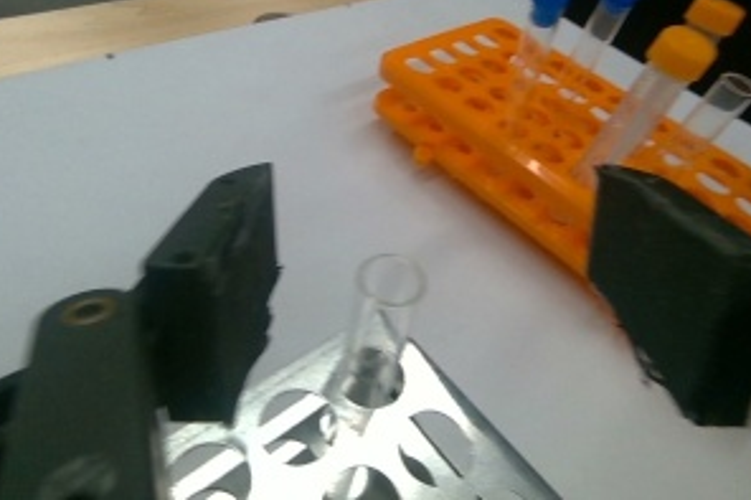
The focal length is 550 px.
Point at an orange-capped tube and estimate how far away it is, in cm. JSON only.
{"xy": [681, 52], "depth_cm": 20.4}
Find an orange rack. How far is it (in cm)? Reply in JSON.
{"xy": [442, 100], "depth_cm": 29.9}
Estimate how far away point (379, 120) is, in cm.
35.3
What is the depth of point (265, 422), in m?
0.130
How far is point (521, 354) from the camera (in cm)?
24.8
